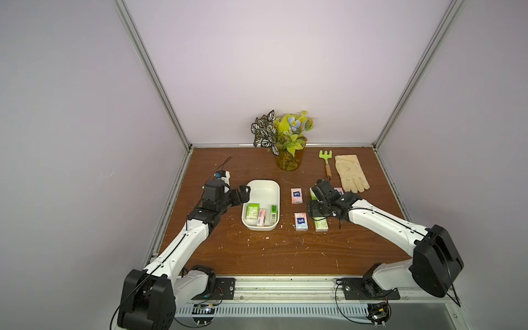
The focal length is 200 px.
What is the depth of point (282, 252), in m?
0.841
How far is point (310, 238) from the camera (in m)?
0.873
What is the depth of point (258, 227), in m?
0.854
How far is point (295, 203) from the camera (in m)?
0.968
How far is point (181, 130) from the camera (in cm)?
116.7
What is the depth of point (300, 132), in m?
1.016
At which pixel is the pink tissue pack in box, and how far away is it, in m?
(301, 222), 0.891 m
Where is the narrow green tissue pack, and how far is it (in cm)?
(273, 219), 87.0 cm
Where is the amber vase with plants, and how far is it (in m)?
(285, 133), 0.982 m
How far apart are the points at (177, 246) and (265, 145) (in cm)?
57.8
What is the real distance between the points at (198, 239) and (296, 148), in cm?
56.6
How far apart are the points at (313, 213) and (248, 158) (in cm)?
54.9
